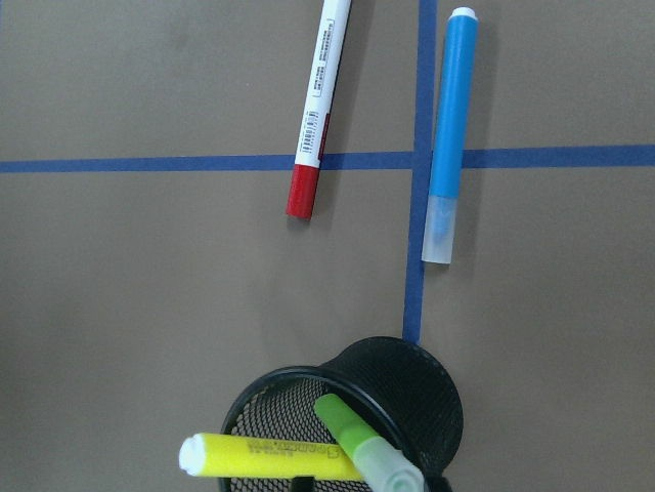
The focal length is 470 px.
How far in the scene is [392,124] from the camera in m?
0.270

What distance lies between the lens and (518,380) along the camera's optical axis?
0.242m

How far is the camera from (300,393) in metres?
0.239

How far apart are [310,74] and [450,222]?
0.422 feet

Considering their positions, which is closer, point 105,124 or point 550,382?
point 550,382

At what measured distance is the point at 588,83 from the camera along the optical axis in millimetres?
229

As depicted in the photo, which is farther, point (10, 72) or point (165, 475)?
point (10, 72)

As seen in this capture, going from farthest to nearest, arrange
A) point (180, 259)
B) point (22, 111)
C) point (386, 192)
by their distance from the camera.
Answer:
point (22, 111)
point (180, 259)
point (386, 192)

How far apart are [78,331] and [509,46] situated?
0.366 metres

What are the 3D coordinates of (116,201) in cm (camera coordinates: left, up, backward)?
(16.2, 3.3, -36.2)

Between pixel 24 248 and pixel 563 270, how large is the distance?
1.371 feet

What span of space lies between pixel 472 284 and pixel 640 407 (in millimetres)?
94

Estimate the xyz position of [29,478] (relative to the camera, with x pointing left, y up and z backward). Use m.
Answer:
(0.258, -0.202, -0.405)

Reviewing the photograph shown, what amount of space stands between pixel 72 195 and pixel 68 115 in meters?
0.066

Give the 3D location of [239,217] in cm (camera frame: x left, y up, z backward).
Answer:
(5.8, 1.8, -31.4)

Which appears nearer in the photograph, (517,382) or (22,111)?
(517,382)

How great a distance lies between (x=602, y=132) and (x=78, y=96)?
37.3 centimetres

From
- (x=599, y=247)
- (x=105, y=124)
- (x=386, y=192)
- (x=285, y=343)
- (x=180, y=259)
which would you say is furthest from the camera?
(x=105, y=124)

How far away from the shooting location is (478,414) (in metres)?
0.250

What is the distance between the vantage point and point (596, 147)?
228 mm

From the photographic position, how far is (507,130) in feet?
0.803

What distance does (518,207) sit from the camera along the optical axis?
0.242m

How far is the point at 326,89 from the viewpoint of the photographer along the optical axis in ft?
0.910
